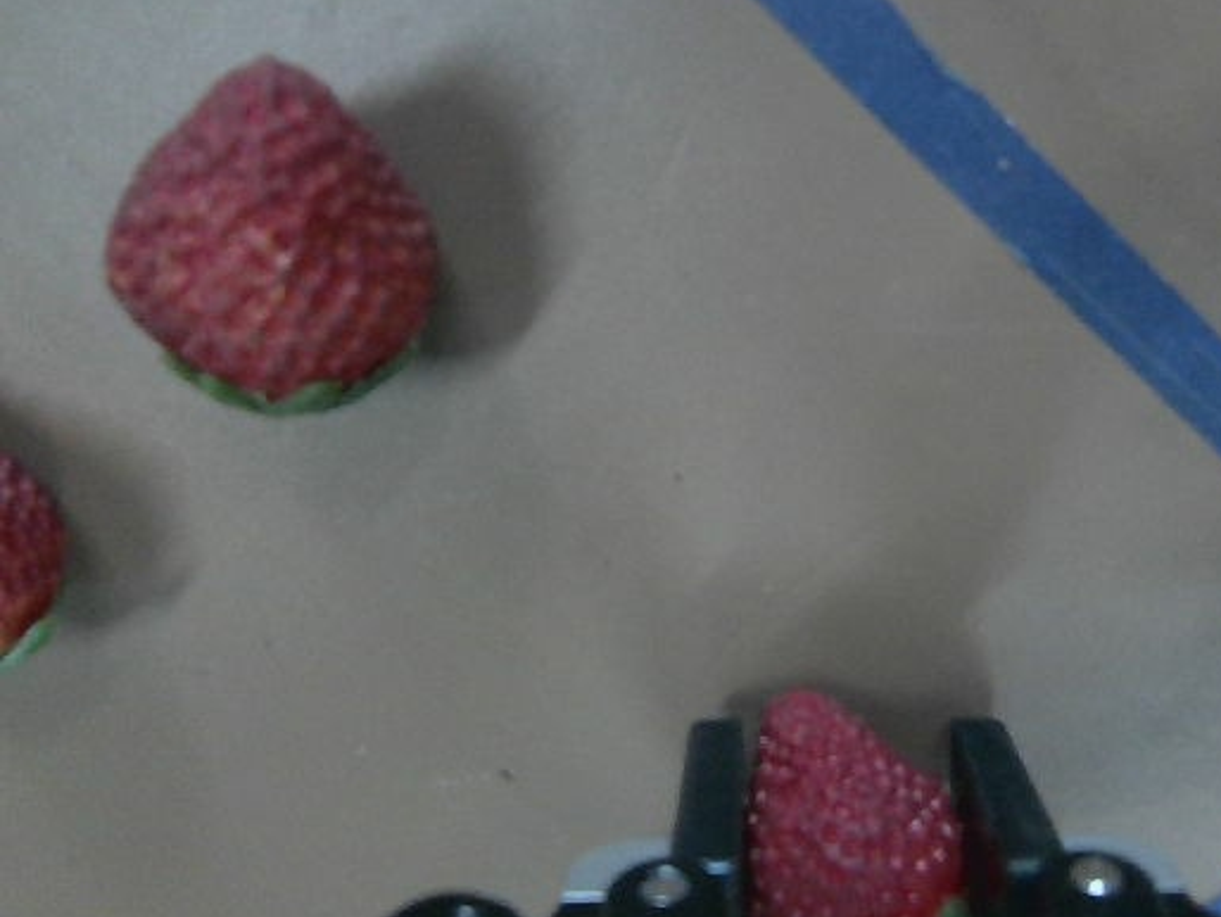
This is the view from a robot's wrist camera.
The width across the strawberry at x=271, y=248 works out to 3 centimetres.
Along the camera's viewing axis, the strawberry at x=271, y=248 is 11 centimetres out.
